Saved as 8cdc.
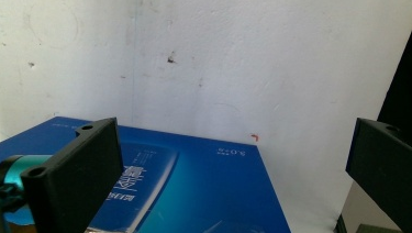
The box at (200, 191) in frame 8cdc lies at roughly 18.9 cm from the camera.
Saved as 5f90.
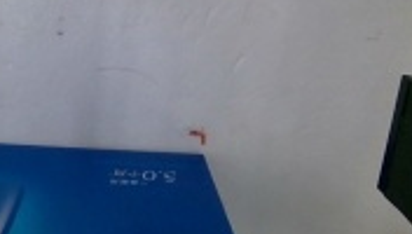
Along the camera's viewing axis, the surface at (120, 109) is 27.0 cm out.
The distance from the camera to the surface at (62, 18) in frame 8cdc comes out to 25.6 cm.
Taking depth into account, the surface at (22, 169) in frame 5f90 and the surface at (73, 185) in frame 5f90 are 2.9 cm apart.
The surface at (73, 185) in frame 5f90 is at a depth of 23.3 cm.
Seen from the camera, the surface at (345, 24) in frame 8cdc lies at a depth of 25.4 cm.
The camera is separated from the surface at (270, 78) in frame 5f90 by 28.0 cm.
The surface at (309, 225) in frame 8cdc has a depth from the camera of 33.7 cm.
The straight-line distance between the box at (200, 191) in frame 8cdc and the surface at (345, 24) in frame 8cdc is 23.2 cm.
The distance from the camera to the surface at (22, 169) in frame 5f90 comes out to 23.9 cm.
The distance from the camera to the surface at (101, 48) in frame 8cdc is 26.5 cm.
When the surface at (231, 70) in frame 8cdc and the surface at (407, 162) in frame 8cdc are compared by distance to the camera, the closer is the surface at (407, 162) in frame 8cdc.
